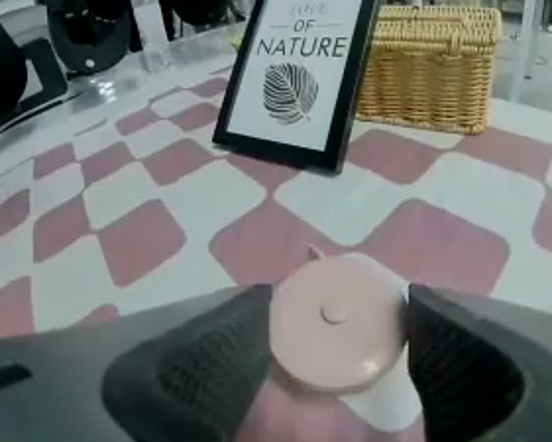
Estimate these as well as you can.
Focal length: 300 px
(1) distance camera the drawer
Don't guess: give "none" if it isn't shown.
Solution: none
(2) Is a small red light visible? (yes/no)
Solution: no
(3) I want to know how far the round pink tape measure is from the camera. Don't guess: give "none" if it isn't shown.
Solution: 0.114 m
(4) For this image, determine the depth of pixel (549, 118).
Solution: 0.215 m
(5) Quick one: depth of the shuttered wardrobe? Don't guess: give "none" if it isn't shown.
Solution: none
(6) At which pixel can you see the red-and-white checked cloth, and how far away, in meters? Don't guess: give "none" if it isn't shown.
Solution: (146, 238), 0.242 m
